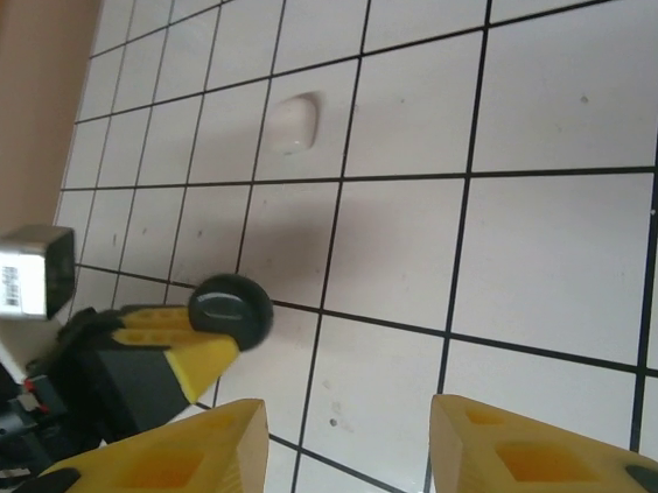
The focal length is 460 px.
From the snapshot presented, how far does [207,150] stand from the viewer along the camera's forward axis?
1.517ft

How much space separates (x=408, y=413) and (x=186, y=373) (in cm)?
13.7

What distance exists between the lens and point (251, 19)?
0.455 m

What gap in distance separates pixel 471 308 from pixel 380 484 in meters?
0.125

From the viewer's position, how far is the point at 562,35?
0.872 feet

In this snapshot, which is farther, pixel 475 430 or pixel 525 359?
pixel 525 359

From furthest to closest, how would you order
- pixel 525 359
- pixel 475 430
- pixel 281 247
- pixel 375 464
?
pixel 281 247
pixel 375 464
pixel 525 359
pixel 475 430

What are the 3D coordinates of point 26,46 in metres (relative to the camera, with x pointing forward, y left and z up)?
(0.690, 0.450, 0.298)

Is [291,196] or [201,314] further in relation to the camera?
[291,196]

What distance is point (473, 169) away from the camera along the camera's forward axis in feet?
0.938

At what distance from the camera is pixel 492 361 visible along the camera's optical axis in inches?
10.16

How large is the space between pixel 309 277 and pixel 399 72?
0.165 meters

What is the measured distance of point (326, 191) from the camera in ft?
1.169

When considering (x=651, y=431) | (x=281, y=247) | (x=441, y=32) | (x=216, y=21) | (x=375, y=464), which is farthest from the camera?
(x=216, y=21)

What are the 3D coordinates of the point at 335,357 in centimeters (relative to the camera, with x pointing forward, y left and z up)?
(32.4, -0.5, -7.8)

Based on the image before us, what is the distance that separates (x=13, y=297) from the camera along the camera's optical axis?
0.734 feet

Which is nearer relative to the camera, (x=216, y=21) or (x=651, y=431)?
(x=651, y=431)

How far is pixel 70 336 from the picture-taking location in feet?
0.821

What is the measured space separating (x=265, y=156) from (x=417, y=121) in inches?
5.78

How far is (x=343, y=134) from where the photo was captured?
0.356 metres

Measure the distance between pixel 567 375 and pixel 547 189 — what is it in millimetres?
102

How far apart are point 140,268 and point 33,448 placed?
29.6 centimetres

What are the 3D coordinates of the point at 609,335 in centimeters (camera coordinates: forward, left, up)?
(22.5, -14.0, -4.4)
